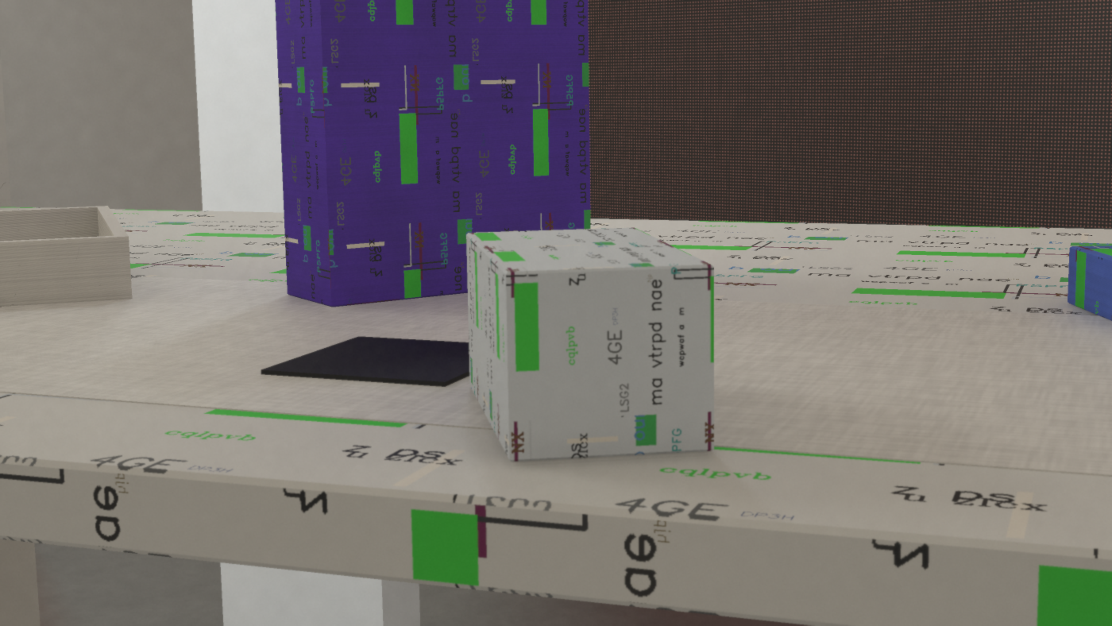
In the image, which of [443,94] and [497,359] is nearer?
[497,359]

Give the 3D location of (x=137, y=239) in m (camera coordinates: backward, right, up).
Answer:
(-1.206, -0.321, 0.056)

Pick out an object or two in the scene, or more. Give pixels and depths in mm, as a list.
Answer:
- tile (383, 361): 679 mm

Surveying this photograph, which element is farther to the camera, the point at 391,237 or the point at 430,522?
the point at 391,237

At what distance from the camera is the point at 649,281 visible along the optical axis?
510 millimetres

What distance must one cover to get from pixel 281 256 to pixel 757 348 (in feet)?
1.553

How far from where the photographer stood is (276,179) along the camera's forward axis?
2373 mm

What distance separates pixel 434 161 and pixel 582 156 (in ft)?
0.325

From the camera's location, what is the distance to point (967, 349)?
0.697 meters

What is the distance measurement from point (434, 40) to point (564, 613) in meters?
2.082

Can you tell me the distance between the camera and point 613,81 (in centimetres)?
483.7

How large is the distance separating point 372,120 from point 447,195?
0.062 meters

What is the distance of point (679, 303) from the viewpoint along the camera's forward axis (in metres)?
0.513

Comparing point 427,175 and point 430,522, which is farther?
point 427,175

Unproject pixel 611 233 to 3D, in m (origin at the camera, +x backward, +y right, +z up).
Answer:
(-0.609, 0.021, 0.031)

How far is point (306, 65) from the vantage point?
0.843 meters

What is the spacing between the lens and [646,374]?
51.5 centimetres

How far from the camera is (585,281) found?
1.662ft
